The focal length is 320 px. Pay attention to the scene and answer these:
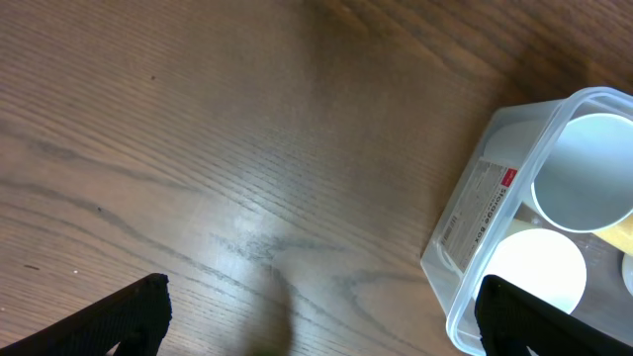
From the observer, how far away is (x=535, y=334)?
70 mm

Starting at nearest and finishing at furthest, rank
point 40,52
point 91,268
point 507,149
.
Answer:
point 507,149 → point 40,52 → point 91,268

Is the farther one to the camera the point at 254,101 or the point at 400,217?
the point at 400,217

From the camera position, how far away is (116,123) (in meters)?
0.273

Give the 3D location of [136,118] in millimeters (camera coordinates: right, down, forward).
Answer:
(-155, -52, 273)

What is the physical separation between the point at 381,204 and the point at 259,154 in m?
0.118

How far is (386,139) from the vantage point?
0.922ft

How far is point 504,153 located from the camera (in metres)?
0.228

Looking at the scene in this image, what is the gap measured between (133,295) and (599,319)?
428 mm

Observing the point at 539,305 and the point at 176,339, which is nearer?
the point at 539,305

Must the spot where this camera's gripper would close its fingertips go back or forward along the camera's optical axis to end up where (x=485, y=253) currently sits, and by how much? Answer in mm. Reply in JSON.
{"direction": "forward", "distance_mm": 109}

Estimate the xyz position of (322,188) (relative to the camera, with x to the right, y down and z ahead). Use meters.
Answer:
(0.003, 0.009, 0.289)

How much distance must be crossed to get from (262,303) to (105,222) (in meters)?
0.164

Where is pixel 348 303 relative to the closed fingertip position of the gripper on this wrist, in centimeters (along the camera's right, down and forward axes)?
(3.0, 8.8, 22.0)

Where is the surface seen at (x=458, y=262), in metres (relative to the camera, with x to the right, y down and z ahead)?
(0.099, 0.060, 0.227)

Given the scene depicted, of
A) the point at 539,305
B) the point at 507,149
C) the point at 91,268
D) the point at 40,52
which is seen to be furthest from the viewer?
the point at 91,268

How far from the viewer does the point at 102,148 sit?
10.93 inches

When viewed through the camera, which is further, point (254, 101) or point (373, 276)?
point (373, 276)

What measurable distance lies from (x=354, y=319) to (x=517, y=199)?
19.7 cm

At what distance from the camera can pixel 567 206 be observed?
0.731 ft

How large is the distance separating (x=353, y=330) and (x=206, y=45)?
0.297m

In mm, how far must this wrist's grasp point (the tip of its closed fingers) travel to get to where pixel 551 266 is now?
197

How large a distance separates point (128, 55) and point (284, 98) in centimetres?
13.2

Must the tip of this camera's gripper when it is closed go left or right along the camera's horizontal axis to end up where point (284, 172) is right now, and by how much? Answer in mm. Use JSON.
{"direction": "left", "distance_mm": 30}

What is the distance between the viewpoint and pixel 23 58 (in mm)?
261

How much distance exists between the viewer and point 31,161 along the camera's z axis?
0.279 meters

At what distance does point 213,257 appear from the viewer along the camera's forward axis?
302 millimetres
